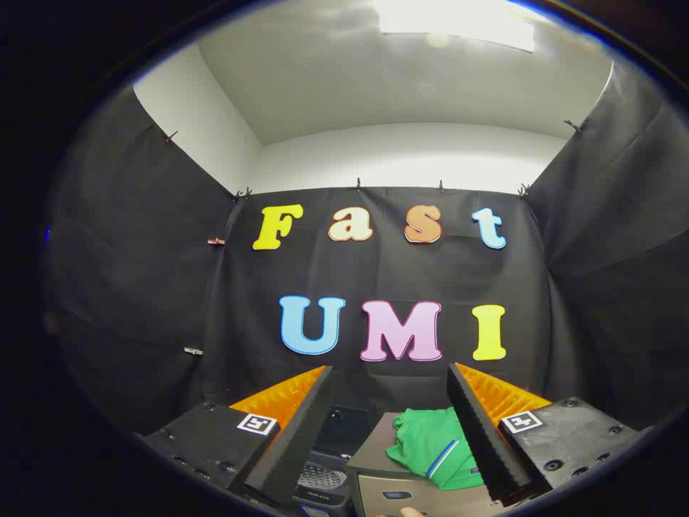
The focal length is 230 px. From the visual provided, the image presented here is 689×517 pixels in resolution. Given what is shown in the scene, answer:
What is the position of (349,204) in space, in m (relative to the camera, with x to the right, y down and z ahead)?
(0.023, -0.363, 1.349)

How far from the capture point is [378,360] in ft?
2.940

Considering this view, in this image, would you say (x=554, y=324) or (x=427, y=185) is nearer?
(x=554, y=324)

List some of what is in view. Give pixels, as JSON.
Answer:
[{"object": "folded garment", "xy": [439, 446]}, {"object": "washing machine", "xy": [387, 495]}]

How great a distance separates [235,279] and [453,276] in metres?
1.156

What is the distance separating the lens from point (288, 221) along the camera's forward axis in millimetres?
1375

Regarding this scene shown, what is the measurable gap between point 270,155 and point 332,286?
91.51 inches

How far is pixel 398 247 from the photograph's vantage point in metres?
1.143

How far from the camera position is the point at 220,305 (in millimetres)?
1178

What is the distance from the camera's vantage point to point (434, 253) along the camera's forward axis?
1.080m

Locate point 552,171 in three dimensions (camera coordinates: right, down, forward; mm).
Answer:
(1073, -577, 803)

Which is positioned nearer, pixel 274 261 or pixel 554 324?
pixel 554 324

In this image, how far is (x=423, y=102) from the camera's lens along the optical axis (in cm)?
182.6

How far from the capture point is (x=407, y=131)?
2.179m

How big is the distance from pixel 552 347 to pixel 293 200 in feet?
5.603

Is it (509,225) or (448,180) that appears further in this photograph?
(448,180)

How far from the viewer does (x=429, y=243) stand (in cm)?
111.3

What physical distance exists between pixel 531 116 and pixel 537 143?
1.339 feet
